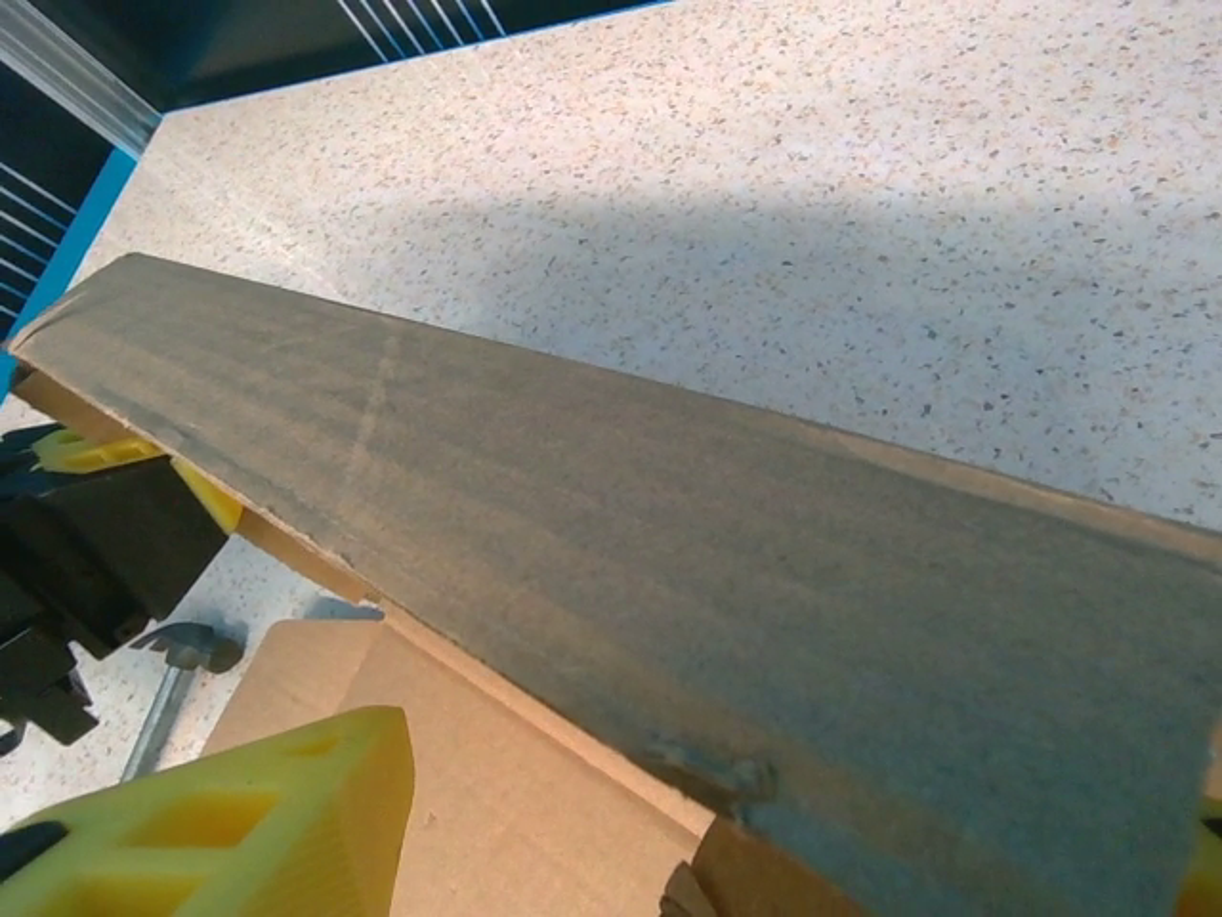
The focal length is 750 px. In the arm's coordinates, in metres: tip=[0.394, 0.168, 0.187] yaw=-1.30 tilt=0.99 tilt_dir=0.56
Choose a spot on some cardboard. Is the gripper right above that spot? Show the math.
Cardboard: at (930, 669)
Where the gripper would land: (624, 744)
Gap right in the image ≈ 0.037 m
Gap up in the image ≈ 0.003 m
Image right, in the arm's axes = (cos(yaw), sin(yaw)) = (cos(-1.30), sin(-1.30)) = (0.267, -0.964)
Image up, in the arm's axes = (-sin(yaw), cos(yaw)) = (0.964, 0.267)
Move = gap right · image right + gap up · image up = 0.037 · (0.267, -0.964) + 0.003 · (0.964, 0.267) = (0.013, -0.035) m
New position = tip + move = (0.394, 0.168) + (0.013, -0.035) = (0.407, 0.133) m
Distance to move = √(0.013² + (-0.035)²) = 0.037 m
Lined up (within 0.02 m)? 0.037 ≥ 0.02, so no
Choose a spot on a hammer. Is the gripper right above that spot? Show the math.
Hammer: at (193, 648)
Where the gripper would land: (624, 744)
Gap right in the image ≈ -0.298 m
Gap up in the image ≈ 0.075 m
Image right, in the arm's axes = (cos(yaw), sin(yaw)) = (cos(-1.30), sin(-1.30)) = (0.267, -0.964)
Image up, in the arm's axes = (-sin(yaw), cos(yaw)) = (0.964, 0.267)
Move = gap right · image right + gap up · image up = -0.298 · (0.267, -0.964) + 0.075 · (0.964, 0.267) = (-0.007, 0.307) m
New position = tip + move = (0.394, 0.168) + (-0.007, 0.307) = (0.387, 0.475) m
Distance to move = √((-0.007)² + 0.307²) = 0.307 m
Lined up (within 0.02 m)? 0.307 ≥ 0.02, so no
